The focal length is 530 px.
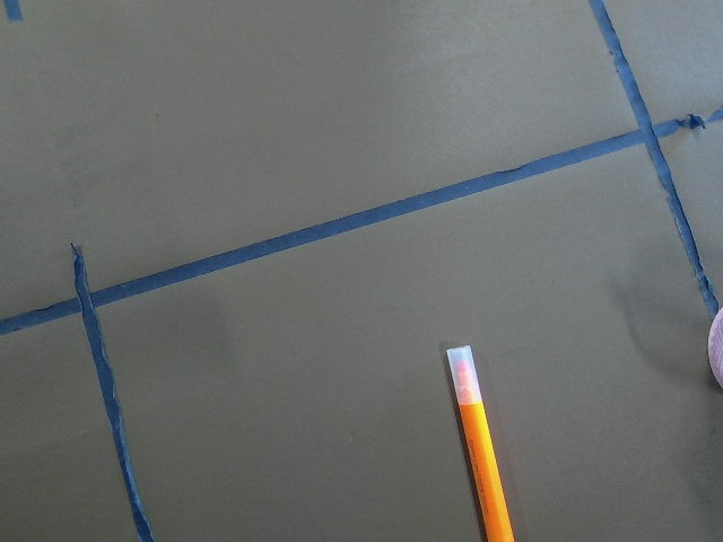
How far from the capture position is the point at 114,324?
345mm

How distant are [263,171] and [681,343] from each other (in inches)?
12.03

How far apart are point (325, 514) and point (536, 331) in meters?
0.18

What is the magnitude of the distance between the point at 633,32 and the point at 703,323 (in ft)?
0.70

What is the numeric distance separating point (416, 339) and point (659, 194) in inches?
7.76

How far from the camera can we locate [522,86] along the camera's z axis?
371mm

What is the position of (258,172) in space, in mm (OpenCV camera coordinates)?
(-71, -70, 359)

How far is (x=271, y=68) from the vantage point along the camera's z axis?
368 millimetres

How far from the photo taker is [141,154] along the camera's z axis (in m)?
0.36

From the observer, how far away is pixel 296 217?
356 millimetres

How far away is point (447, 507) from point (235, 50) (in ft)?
1.12

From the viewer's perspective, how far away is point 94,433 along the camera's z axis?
0.34m

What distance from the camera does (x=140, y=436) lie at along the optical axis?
1.106ft

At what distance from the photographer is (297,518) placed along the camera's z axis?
0.33 metres

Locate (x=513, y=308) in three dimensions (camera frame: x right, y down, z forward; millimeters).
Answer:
(102, 23, 353)

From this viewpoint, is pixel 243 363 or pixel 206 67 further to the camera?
pixel 206 67

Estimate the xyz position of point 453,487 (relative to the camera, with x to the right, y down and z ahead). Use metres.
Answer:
(0.059, 0.137, 0.338)

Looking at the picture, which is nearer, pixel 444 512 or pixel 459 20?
pixel 444 512

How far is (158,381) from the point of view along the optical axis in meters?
0.34

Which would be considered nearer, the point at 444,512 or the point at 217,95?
the point at 444,512

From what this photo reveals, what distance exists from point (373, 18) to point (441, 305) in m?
0.21
